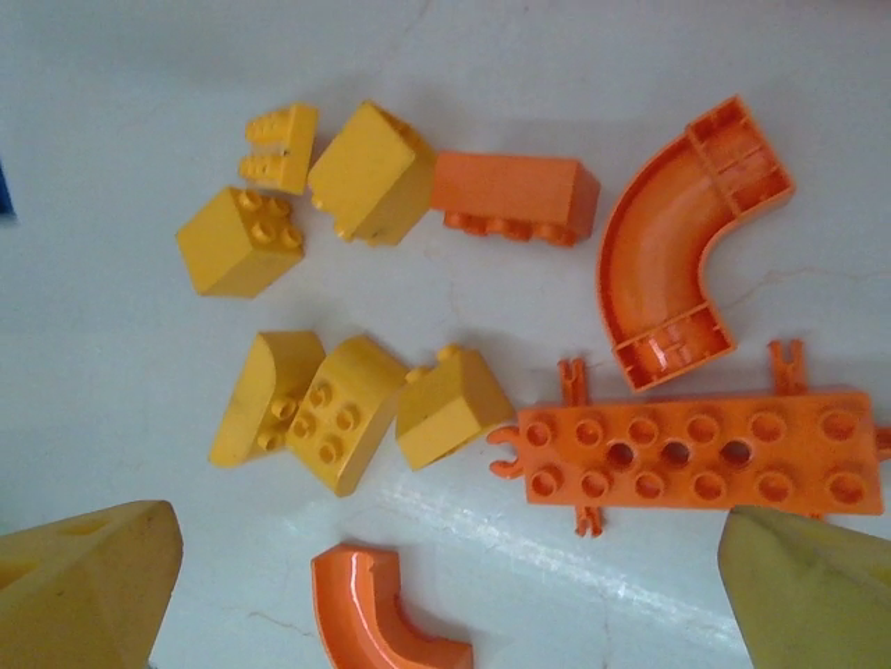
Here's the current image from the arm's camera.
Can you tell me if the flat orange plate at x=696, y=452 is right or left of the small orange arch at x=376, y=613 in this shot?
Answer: Right.
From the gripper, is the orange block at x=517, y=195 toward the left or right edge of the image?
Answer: Right.
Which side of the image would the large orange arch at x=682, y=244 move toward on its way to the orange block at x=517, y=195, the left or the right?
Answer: Left.
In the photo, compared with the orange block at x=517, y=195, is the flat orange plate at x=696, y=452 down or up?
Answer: Down.
